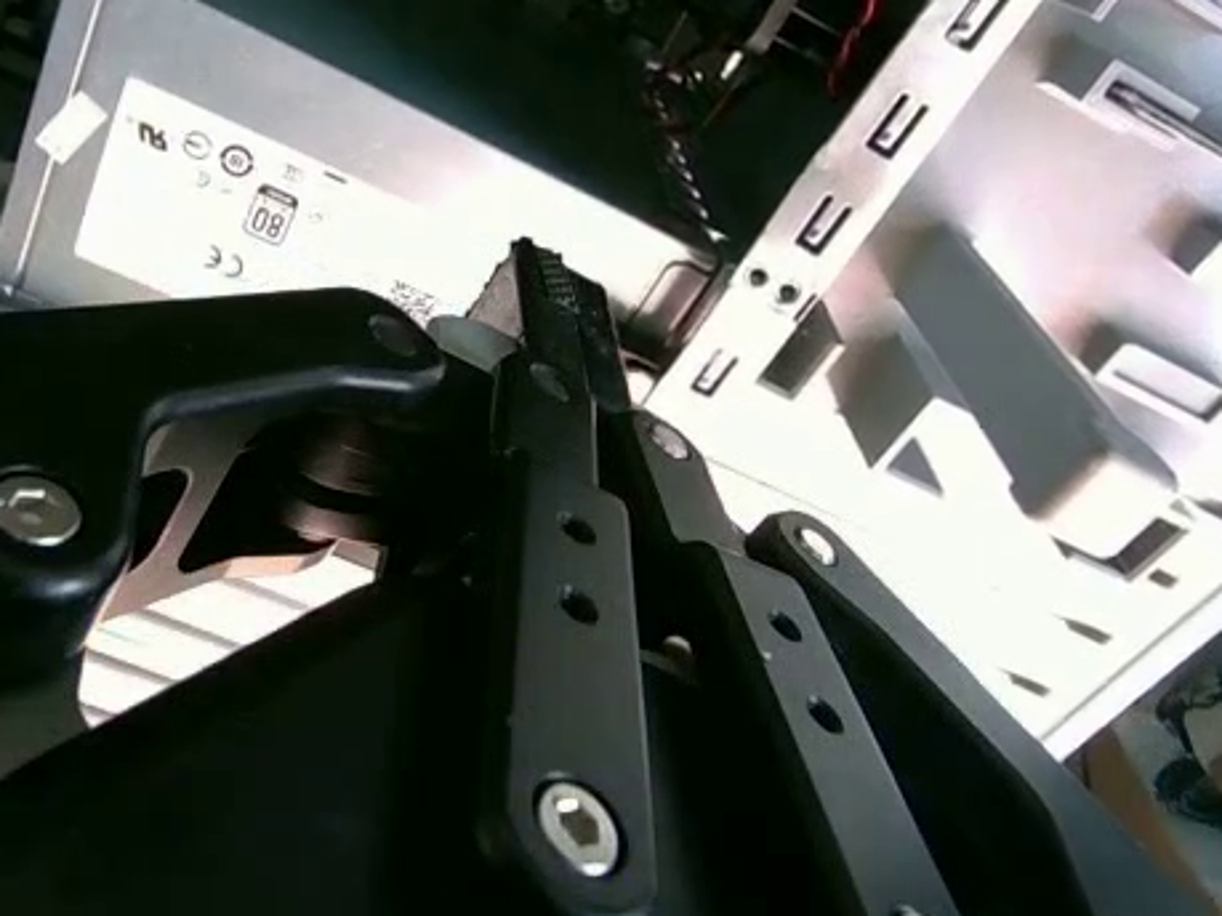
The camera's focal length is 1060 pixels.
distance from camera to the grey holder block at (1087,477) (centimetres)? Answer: The grey holder block at (1087,477) sits about 25.9 centimeters away.
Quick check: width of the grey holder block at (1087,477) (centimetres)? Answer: Best guess: 3.0 centimeters.
